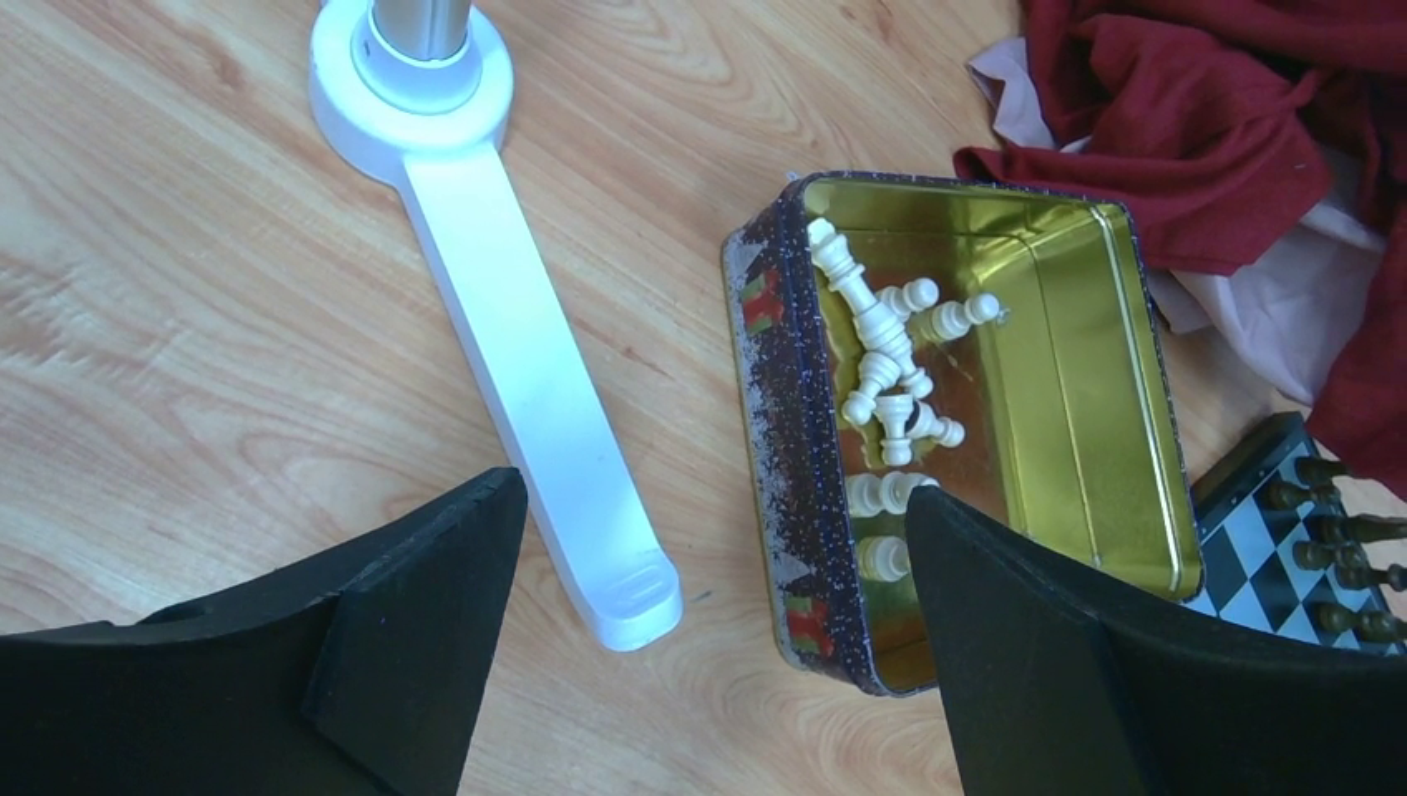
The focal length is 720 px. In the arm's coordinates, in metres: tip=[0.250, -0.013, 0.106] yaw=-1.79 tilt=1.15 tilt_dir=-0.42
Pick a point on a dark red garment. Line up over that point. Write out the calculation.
Dark red garment: at (1203, 87)
Spot straight below the gripper: (604, 519)
Offset right in the picture ≈ 0.231 m
Offset up in the picture ≈ 0.188 m
Picture right, in the arm's axes = (cos(yaw), sin(yaw)) = (cos(-1.79), sin(-1.79)) = (-0.217, -0.976)
Picture up, in the arm's axes = (-sin(yaw), cos(yaw)) = (0.976, -0.217)
Move = offset right × picture right + offset up × picture up = 0.231 × (-0.217, -0.976) + 0.188 × (0.976, -0.217) = (0.133, -0.266) m
New position = tip + move = (0.250, -0.013) + (0.133, -0.266) = (0.383, -0.279) m
Distance to move = √(0.133² + (-0.266)²) = 0.297 m
Lined up before moving (within 0.02 m)? 0.297 ≥ 0.02, so no
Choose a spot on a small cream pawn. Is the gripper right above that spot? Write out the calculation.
Small cream pawn: at (891, 405)
Spot straight below the gripper: (604, 519)
Offset right in the picture ≈ 0.111 m
Offset up in the picture ≈ 0.048 m
Picture right, in the arm's axes = (cos(yaw), sin(yaw)) = (cos(-1.79), sin(-1.79)) = (-0.217, -0.976)
Picture up, in the arm's axes = (-sin(yaw), cos(yaw)) = (0.976, -0.217)
Move = offset right × picture right + offset up × picture up = 0.111 × (-0.217, -0.976) + 0.048 × (0.976, -0.217) = (0.023, -0.119) m
New position = tip + move = (0.250, -0.013) + (0.023, -0.119) = (0.273, -0.132) m
Distance to move = √(0.023² + (-0.119)²) = 0.121 m
Lined up (within 0.02 m)? 0.121 ≥ 0.02, so no
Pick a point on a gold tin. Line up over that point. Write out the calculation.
Gold tin: at (1052, 382)
Spot straight below the gripper: (604, 519)
Offset right in the picture ≈ 0.217 m
Offset up in the picture ≈ 0.075 m
Picture right, in the arm's axes = (cos(yaw), sin(yaw)) = (cos(-1.79), sin(-1.79)) = (-0.217, -0.976)
Picture up, in the arm's axes = (-sin(yaw), cos(yaw)) = (0.976, -0.217)
Move = offset right × picture right + offset up × picture up = 0.217 × (-0.217, -0.976) + 0.075 × (0.976, -0.217) = (0.026, -0.228) m
New position = tip + move = (0.250, -0.013) + (0.026, -0.228) = (0.276, -0.241) m
Distance to move = √(0.026² + (-0.228)²) = 0.229 m
Lined up before moving (within 0.02 m)? 0.229 ≥ 0.02, so no
